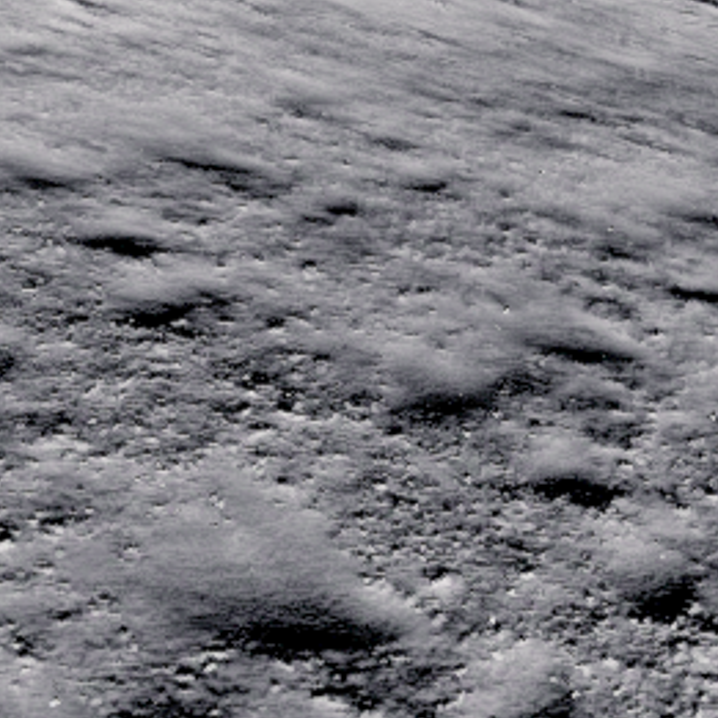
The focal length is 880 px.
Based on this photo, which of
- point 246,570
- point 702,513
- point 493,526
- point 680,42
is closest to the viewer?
point 246,570

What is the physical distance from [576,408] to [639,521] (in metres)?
1.27

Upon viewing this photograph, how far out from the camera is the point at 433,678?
4333 mm

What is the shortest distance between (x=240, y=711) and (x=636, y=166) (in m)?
9.64

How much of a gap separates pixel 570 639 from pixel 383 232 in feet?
16.1

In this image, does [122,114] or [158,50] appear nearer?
[122,114]

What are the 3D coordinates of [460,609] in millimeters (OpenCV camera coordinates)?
(579, 1429, 4783)

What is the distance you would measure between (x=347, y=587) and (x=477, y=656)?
2.67 feet

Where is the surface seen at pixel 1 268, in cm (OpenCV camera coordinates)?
(-260, -58, 689)

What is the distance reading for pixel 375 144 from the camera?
34.6 feet

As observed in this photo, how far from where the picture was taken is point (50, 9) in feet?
38.3

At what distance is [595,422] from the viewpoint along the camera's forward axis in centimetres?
670

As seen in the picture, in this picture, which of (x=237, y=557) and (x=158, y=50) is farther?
(x=158, y=50)

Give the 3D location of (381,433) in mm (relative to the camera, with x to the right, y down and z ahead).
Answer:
(159, 549, 6061)

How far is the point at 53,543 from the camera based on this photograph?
4.67 meters

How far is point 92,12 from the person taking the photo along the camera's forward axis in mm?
11958

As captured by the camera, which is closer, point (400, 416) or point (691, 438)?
point (400, 416)

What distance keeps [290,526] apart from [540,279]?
4.39 meters

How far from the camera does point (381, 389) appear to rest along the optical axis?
6518 millimetres

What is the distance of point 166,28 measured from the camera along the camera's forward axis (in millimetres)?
12176

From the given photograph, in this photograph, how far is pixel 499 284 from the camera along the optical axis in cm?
831

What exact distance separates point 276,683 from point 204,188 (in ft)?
18.4

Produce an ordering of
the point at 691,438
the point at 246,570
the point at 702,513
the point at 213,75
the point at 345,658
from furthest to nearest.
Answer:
the point at 213,75 > the point at 691,438 > the point at 702,513 > the point at 246,570 > the point at 345,658
